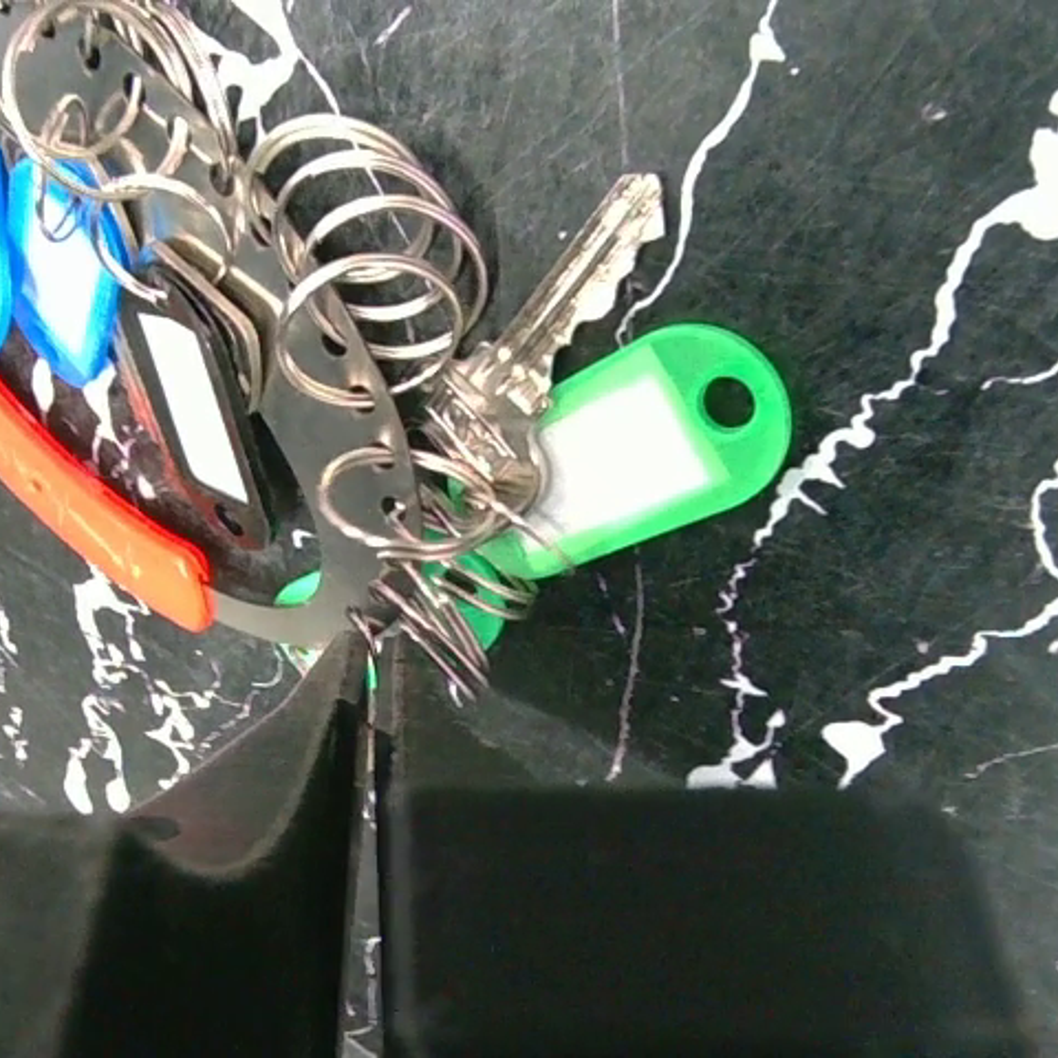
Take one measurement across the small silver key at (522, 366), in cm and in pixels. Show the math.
Real size ~ 3.6 cm
Opposite edges: (475, 465), (606, 194)
Apparent size = sqrt((606 - 475)**2 + (465 - 194)**2) = 301 px
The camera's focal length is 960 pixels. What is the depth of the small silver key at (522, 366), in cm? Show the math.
Distance from the camera = focal length * real size / apparent size = 960 * 3.6 / 301 = 11.5 cm
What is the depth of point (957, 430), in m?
0.096
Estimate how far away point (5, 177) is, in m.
0.144
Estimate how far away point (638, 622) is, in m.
0.130
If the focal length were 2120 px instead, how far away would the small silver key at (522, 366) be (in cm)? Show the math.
Distance from the camera = focal length * real size / apparent size = 2120 * 3.6 / 301 = 25.4 cm
